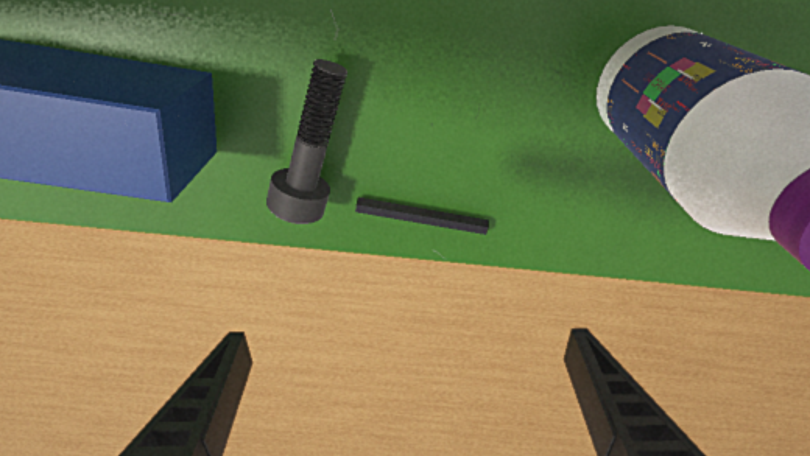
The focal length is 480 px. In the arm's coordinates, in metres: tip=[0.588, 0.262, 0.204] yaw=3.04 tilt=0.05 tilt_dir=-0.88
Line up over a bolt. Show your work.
Bolt: pixel (309, 151)
Where the gripper would land: (414, 143)
Offset right in the picture ≈ -0.050 m
Offset up in the picture ≈ 0.005 m
Picture right, in the arm's axes = (cos(yaw), sin(yaw)) = (cos(3.04), sin(3.04)) = (-0.995, 0.101)
Picture up, in the arm's axes = (-sin(yaw), cos(yaw)) = (-0.101, -0.995)
Move = offset right × picture right + offset up × picture up = -0.050 × (-0.995, 0.101) + 0.005 × (-0.101, -0.995) = (0.049, -0.010) m
Goal = tip + move = (0.588, 0.262) + (0.049, -0.010) = (0.637, 0.252) m
Distance to move = √(0.049² + (-0.010)²) = 0.050 m
Lined up before moving (within 0.02 m)? 0.050 ≥ 0.02, so no
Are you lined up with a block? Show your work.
Block: pixel (59, 117)
Where the gripper would land: (414, 143)
Offset right in the picture ≈ -0.137 m
Offset up in the picture ≈ 0.033 m
Picture right, in the arm's axes = (cos(yaw), sin(yaw)) = (cos(3.04), sin(3.04)) = (-0.995, 0.101)
Picture up, in the arm's axes = (-sin(yaw), cos(yaw)) = (-0.101, -0.995)
Move = offset right × picture right + offset up × picture up = -0.137 × (-0.995, 0.101) + 0.033 × (-0.101, -0.995) = (0.133, -0.047) m
Goal = tip + move = (0.588, 0.262) + (0.133, -0.047) = (0.721, 0.215) m
Distance to move = √(0.133² + (-0.047)²) = 0.141 m
Lined up (within 0.02 m)? 0.141 ≥ 0.02, so no
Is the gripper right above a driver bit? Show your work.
Driver bit: pixel (422, 215)
Where the gripper would land: (414, 143)
Offset right in the picture ≈ 0.005 m
Offset up in the picture ≈ -0.039 m
Picture right, in the arm's axes = (cos(yaw), sin(yaw)) = (cos(3.04), sin(3.04)) = (-0.995, 0.101)
Picture up, in the arm's axes = (-sin(yaw), cos(yaw)) = (-0.101, -0.995)
Move = offset right × picture right + offset up × picture up = 0.005 × (-0.995, 0.101) + (-0.039) × (-0.101, -0.995) = (-0.001, 0.039) m
Goal = tip + move = (0.588, 0.262) + (-0.001, 0.039) = (0.587, 0.301) m
Distance to move = √((-0.001)² + 0.039²) = 0.039 m
Lined up (within 0.02 m)? 0.039 ≥ 0.02, so no
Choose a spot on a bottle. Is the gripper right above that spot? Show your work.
Bottle: pixel (756, 150)
Where the gripper would land: (414, 143)
Offset right in the picture ≈ 0.098 m
Offset up in the picture ≈ 0.040 m
Picture right, in the arm's axes = (cos(yaw), sin(yaw)) = (cos(3.04), sin(3.04)) = (-0.995, 0.101)
Picture up, in the arm's axes = (-sin(yaw), cos(yaw)) = (-0.101, -0.995)
Move = offset right × picture right + offset up × picture up = 0.098 × (-0.995, 0.101) + 0.040 × (-0.101, -0.995) = (-0.102, -0.030) m
Goal = tip + move = (0.588, 0.262) + (-0.102, -0.030) = (0.486, 0.232) m
Distance to move = √((-0.102)² + (-0.030)²) = 0.106 m
Lined up (within 0.02 m)? 0.106 ≥ 0.02, so no
